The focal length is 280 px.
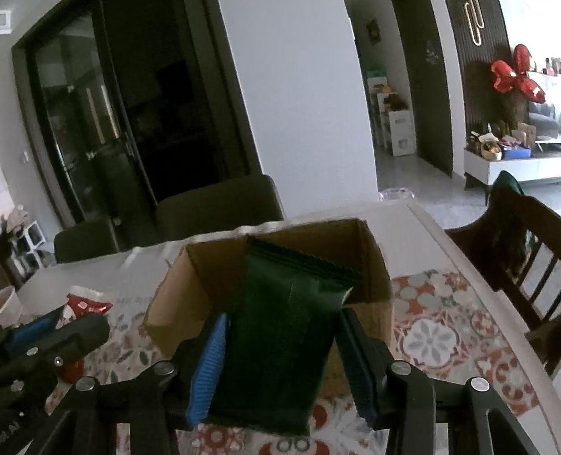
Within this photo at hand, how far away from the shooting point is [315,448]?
0.222 meters

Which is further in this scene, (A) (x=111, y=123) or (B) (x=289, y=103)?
(A) (x=111, y=123)

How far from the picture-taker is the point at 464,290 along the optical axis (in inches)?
13.97

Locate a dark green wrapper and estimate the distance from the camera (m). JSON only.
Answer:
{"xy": [282, 335], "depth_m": 0.105}

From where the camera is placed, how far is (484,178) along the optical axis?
5.746 ft

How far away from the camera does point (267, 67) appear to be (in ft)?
3.875

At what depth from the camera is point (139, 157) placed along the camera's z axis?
1.510m

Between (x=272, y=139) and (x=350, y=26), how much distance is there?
710 mm

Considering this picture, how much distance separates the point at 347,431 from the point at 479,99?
2615 mm

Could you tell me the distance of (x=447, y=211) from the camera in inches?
75.07

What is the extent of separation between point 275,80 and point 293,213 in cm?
71.4

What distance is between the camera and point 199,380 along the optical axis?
71mm

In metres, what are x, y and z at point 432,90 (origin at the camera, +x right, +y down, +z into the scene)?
(1.575, -1.448, 2.357)

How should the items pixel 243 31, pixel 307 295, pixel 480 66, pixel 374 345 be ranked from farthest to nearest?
1. pixel 480 66
2. pixel 243 31
3. pixel 307 295
4. pixel 374 345

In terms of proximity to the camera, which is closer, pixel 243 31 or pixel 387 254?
pixel 387 254

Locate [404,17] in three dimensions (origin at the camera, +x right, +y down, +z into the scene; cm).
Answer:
(138.3, -238.9, 227.1)

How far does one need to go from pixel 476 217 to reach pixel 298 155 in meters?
1.437

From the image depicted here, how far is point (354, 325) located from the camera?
95 millimetres
